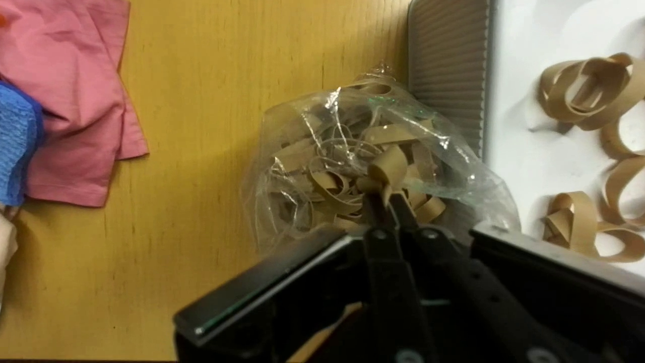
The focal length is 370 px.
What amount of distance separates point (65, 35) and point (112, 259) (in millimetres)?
236

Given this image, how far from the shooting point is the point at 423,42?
0.34 metres

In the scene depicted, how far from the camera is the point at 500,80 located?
228 millimetres

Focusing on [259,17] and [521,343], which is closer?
[521,343]

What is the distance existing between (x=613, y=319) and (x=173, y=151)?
15.13 inches

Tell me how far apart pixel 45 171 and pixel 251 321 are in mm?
375

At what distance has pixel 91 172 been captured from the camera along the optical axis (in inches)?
14.97

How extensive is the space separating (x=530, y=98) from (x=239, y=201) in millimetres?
291

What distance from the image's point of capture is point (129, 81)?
0.38 m

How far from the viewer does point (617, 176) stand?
240mm

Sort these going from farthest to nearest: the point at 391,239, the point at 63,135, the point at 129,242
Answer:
the point at 129,242, the point at 63,135, the point at 391,239

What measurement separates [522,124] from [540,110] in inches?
0.55

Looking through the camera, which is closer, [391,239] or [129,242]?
[391,239]

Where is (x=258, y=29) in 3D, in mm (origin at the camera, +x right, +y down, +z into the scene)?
(-63, -153, 373)

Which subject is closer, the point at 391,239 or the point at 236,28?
the point at 391,239

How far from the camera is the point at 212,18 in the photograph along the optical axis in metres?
0.37

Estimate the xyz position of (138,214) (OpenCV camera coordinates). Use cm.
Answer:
(-20.1, 3.6, 40.6)

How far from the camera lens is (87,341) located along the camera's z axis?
435mm

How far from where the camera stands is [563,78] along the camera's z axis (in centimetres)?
21.7

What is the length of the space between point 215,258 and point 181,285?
0.05 meters

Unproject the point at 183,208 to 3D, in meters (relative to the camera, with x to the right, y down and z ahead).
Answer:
(-0.151, 0.030, 0.406)

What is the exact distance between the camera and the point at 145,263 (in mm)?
418

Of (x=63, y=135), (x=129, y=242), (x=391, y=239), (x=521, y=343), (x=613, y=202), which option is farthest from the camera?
(x=129, y=242)
